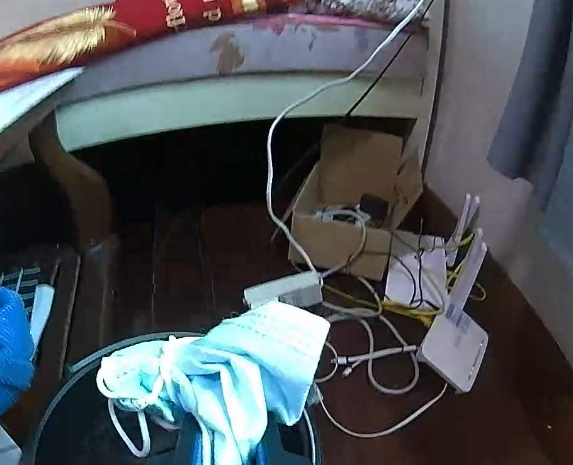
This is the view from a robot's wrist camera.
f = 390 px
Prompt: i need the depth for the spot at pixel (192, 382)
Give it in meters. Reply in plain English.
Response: 0.100 m, roughly.

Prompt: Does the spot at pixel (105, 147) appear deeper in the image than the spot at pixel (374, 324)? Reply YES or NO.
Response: YES

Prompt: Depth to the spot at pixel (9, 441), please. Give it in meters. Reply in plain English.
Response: The camera is 0.211 m from the spot at pixel (9, 441).

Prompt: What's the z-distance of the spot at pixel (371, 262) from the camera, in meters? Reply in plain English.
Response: Approximately 0.733 m.

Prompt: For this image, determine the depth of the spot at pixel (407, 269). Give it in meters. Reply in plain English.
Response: I'd say 0.732 m.

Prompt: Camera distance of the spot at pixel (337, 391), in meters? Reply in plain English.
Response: It's about 0.551 m away.

